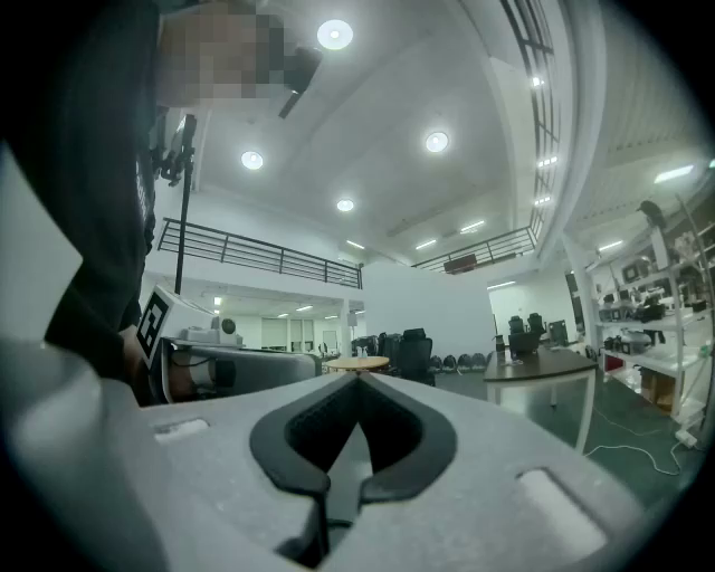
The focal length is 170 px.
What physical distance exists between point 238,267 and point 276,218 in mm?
2450

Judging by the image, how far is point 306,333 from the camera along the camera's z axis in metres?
8.428

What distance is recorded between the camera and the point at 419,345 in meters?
2.347

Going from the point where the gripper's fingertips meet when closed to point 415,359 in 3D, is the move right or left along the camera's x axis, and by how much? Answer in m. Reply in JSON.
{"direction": "right", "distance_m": 0.808}

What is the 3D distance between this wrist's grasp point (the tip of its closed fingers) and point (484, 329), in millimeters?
4495

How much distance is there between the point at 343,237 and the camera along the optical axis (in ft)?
22.872

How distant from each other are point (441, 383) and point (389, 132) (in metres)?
5.911

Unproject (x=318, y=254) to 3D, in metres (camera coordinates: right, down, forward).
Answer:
(-1.492, -1.152, 5.924)

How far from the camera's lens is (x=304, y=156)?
3689mm

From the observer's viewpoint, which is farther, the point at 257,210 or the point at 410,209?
the point at 410,209

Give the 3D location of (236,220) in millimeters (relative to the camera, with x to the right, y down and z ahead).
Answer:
(-3615, -1908, 4069)

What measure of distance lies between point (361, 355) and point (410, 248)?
7.304 metres

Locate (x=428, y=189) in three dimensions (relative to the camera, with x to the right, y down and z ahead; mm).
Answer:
(2364, -3344, 5105)

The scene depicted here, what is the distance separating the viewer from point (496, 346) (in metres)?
1.309

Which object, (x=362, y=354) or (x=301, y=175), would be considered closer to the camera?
(x=362, y=354)

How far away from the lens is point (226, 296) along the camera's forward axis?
399.0 cm

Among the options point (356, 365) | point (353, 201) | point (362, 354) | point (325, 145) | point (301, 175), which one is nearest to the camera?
point (356, 365)

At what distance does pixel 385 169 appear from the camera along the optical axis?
4.339 meters

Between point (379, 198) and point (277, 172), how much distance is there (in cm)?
333.9

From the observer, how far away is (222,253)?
129.81 inches

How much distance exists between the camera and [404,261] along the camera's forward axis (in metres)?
8.860

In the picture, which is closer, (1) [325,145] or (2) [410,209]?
(1) [325,145]

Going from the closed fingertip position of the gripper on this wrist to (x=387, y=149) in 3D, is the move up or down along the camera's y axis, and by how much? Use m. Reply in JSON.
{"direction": "up", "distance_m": 3.717}

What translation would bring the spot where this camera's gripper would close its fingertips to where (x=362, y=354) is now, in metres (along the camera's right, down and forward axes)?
(0.049, 1.125, 2.637)

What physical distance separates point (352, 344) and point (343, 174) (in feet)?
17.443

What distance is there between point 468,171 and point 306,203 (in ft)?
18.147

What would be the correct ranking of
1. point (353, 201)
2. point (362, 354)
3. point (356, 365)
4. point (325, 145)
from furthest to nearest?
point (353, 201), point (325, 145), point (362, 354), point (356, 365)
